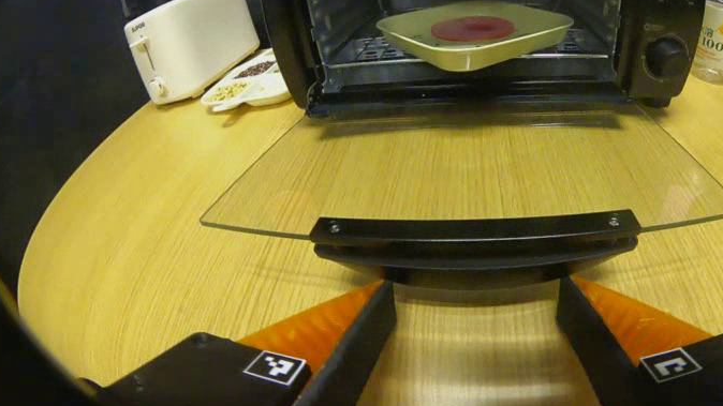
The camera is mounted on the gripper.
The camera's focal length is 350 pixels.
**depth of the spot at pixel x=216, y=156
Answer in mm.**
328 millimetres

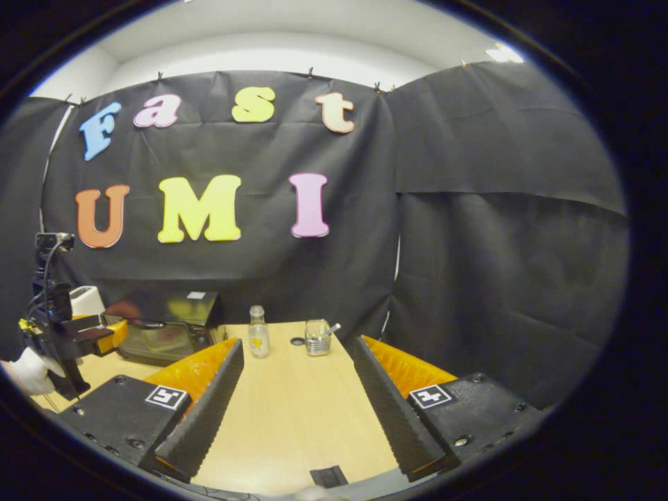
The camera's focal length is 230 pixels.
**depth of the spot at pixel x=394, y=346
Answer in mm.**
987 millimetres

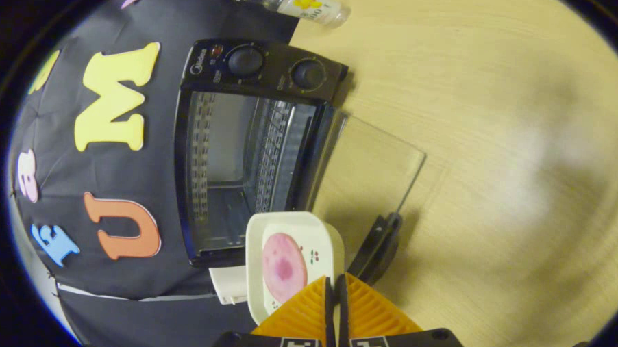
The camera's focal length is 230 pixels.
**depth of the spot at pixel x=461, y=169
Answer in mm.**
129 millimetres

